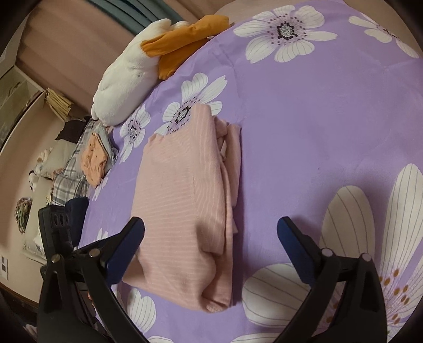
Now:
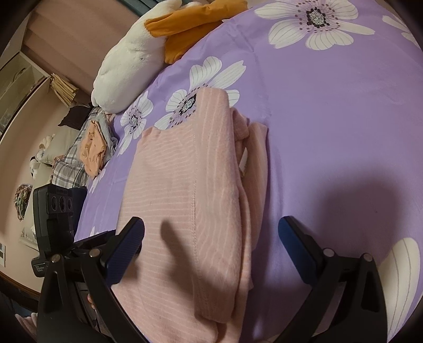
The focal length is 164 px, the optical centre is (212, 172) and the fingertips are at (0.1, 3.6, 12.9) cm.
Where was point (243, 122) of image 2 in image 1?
[223, 125]
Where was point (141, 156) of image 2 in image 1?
[149, 155]
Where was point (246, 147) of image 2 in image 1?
[225, 140]
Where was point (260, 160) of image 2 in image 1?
[235, 150]
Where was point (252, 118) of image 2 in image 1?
[231, 122]
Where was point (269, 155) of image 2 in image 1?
[241, 147]
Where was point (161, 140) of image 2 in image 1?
[166, 141]
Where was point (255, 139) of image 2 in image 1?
[231, 135]
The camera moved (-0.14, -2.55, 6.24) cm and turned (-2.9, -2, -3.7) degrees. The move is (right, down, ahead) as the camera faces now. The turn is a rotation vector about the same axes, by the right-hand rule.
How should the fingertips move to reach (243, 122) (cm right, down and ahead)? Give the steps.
In image 1: (223, 125)
Lens distortion: too large to triangulate
Depth ≈ 12.5 cm
Right of the camera ≈ 2.5 cm
Down from the camera ≈ -4.0 cm
Offset = (right, down, depth) - fingertips = (2.5, -4.0, 12.5) - (0.1, 3.6, 12.9) = (2.4, -7.6, -0.4) cm
If I closed now, would that point be between the fingertips? no
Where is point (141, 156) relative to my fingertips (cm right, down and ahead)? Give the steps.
In image 1: (149, 155)
Lens distortion: small
Without the rotation = (149, 155) rotated by (2.9, 2, 3.7) degrees = (157, 143)
Shift in x = 157 - 141 = 16 px
Pixels from centre = 157 - 212 = -55 px
Depth = (focal length · move right - pixels from centre · move ahead) / shift = (164 · (-0.14) - (-55) · 6.24) / 16 = (-22.96 - (-343.2)) / 16 = 320.24 / 16 = 20.0 cm
Right of the camera ≈ -9.4 cm
Down from the camera ≈ -2.2 cm
Offset = (right, down, depth) - fingertips = (-9.4, -2.2, 20.0) - (0.1, 3.6, 12.9) = (-9.5, -5.8, 7.1) cm
If I closed now, would that point be between the fingertips? no
